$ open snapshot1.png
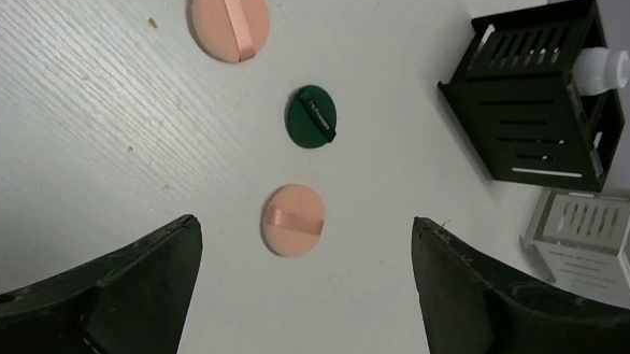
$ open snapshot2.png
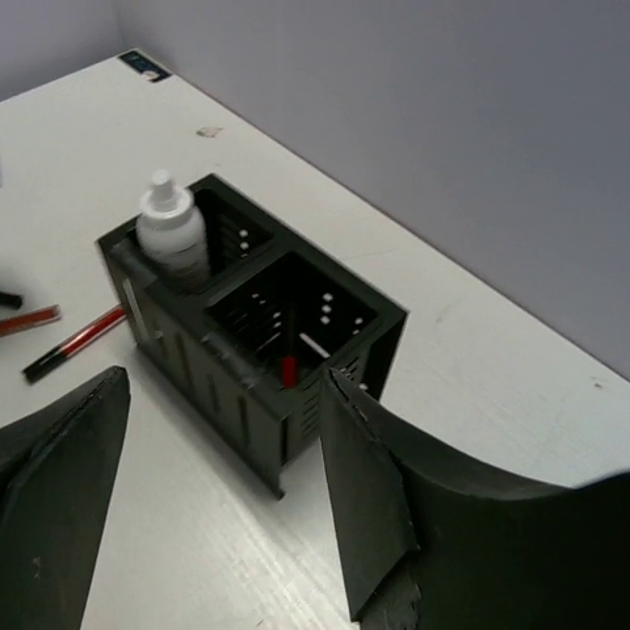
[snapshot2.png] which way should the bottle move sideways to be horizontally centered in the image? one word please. Right.
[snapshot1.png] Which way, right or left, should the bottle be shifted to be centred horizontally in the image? Left.
